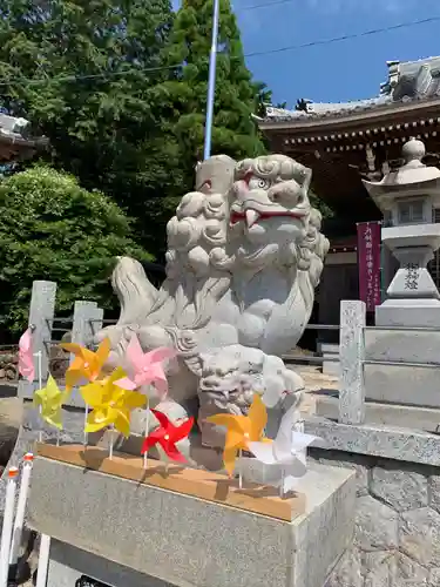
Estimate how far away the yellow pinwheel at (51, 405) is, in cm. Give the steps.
Edge pixels: (52, 375), (46, 422)
Actual size ≈ 24.3 cm
Apparent size = sqrt((52 - 46)^2 + (422 - 375)^2) = 47 px
Focal length ≈ 480 px
Depth = focal length * actual size / apparent size = 480 * 24.3 / 47 = 248.2 cm
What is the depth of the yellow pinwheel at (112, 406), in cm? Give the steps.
Edge pixels: (120, 367), (120, 433)
Actual size ≈ 29.4 cm
Apparent size = 433 - 367 = 66 px
Depth = focal length * actual size / apparent size = 480 * 29.4 / 66 = 213.8 cm
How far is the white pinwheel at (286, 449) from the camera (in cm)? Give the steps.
Edge pixels: (249, 450), (296, 408)
Actual size ≈ 23.5 cm
Apparent size = sqrt((296 - 249)^2 + (450 - 408)^2) = 63 px
Depth = focal length * actual size / apparent size = 480 * 23.5 / 63 = 179.0 cm
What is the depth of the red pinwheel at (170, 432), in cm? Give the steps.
Edge pixels: (152, 409), (143, 455)
Actual size ≈ 20.0 cm
Apparent size = sqrt((152 - 143)^2 + (455 - 409)^2) = 47 px
Depth = focal length * actual size / apparent size = 480 * 20.0 / 47 = 204.3 cm
